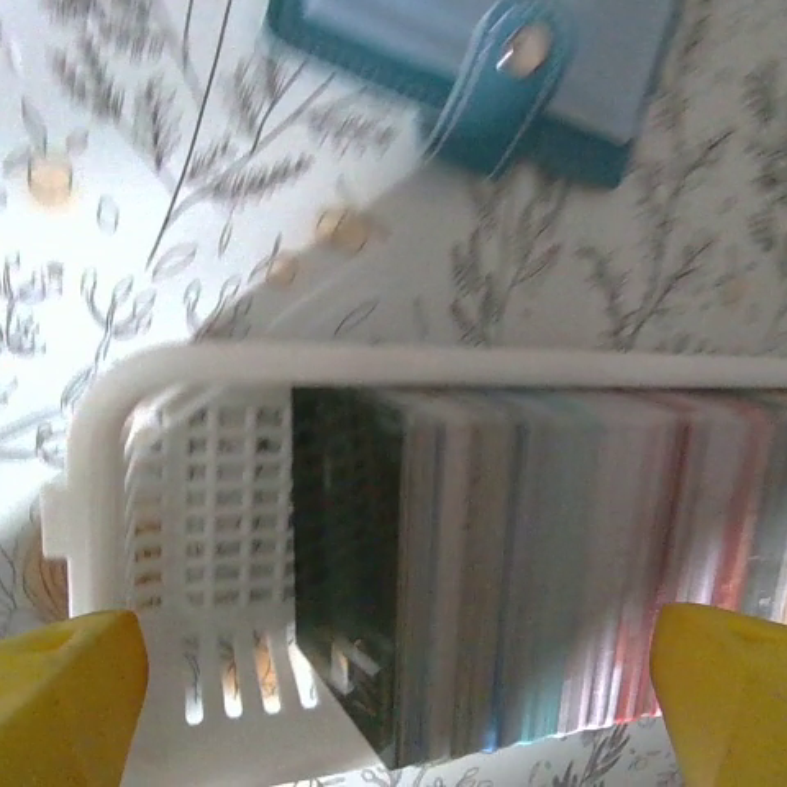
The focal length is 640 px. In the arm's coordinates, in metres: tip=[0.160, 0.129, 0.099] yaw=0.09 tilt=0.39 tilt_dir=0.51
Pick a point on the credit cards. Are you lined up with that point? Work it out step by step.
Credit cards: pixel (568, 559)
Going straight down, the gripper lands at: (281, 448)
Offset right in the image ≈ 0.052 m
Offset up in the image ≈ -0.016 m
Image right, in the arm's axes = (cos(yaw), sin(yaw)) = (cos(0.09), sin(0.09)) = (0.996, 0.090)
Image up, in the arm's axes = (-sin(yaw), cos(yaw)) = (-0.090, 0.996)
Move = offset right × image right + offset up × image up = 0.052 × (0.996, 0.090) + (-0.016) × (-0.090, 0.996) = (0.053, -0.011) m
New position = tip + move = (0.160, 0.129) + (0.053, -0.011) = (0.213, 0.118) m
Distance to move = √(0.053² + (-0.011)²) = 0.054 m
Lined up (within 0.02 m)? 0.054 ≥ 0.02, so no
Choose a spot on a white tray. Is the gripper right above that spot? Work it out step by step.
White tray: pixel (176, 494)
Going straight down, the gripper lands at: (281, 448)
Offset right in the image ≈ -0.027 m
Offset up in the image ≈ -0.010 m
Image right, in the arm's axes = (cos(yaw), sin(yaw)) = (cos(0.09), sin(0.09)) = (0.996, 0.090)
Image up, in the arm's axes = (-sin(yaw), cos(yaw)) = (-0.090, 0.996)
Move = offset right × image right + offset up × image up = -0.027 × (0.996, 0.090) + (-0.010) × (-0.090, 0.996) = (-0.026, -0.012) m
New position = tip + move = (0.160, 0.129) + (-0.026, -0.012) = (0.134, 0.117) m
Distance to move = √((-0.026)² + (-0.012)²) = 0.029 m
Lined up (within 0.02 m)? 0.029 ≥ 0.02, so no
